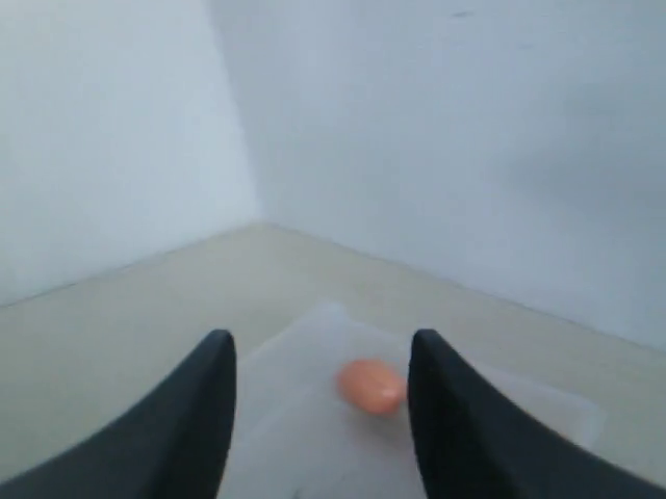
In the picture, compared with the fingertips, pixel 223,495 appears lower.
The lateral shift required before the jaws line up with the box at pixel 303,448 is 2 centimeters left.
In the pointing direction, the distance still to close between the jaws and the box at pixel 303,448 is 22 centimeters.
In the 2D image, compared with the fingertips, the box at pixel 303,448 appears lower.
